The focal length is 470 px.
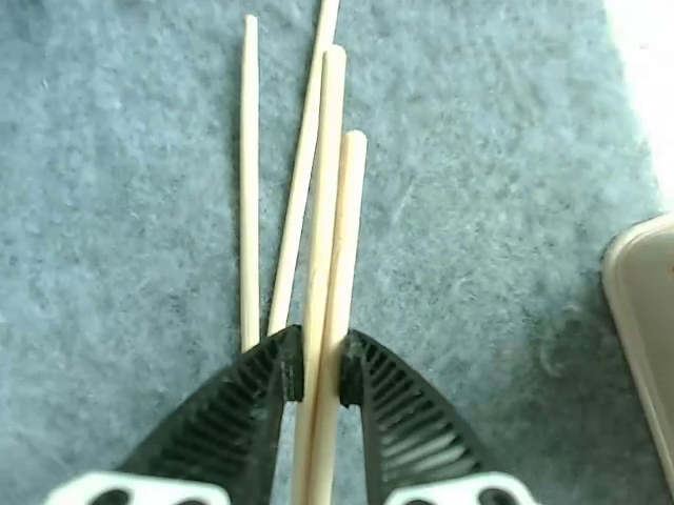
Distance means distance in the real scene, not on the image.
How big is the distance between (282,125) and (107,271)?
0.075 meters

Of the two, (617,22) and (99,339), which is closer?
(99,339)

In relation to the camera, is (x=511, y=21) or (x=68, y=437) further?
(x=511, y=21)

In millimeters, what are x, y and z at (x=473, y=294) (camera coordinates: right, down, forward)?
(45, 15, 171)

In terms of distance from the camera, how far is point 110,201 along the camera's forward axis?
154mm

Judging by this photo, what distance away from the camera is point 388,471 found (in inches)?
3.14

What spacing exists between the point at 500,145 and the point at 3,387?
0.184 meters

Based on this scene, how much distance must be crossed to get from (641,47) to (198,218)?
0.175 metres

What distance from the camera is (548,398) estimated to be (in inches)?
6.88

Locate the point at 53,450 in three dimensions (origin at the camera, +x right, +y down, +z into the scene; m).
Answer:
(-0.094, 0.063, 0.151)

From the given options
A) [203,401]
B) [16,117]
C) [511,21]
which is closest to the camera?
[203,401]

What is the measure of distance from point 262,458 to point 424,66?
13.9 centimetres

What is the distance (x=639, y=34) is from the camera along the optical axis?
17.9 centimetres

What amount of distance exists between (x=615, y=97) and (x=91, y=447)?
0.221m

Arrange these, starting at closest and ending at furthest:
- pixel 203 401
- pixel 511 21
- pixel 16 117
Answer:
pixel 203 401 → pixel 16 117 → pixel 511 21

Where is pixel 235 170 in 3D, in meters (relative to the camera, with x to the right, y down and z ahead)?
(-0.038, -0.028, 0.160)

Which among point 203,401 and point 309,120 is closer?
point 203,401

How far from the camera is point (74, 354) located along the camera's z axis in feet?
0.500

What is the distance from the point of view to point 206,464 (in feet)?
0.263

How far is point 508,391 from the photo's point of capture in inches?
6.80

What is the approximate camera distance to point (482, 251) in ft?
0.563

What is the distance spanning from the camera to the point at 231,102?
0.159 meters

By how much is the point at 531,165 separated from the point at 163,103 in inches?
5.11
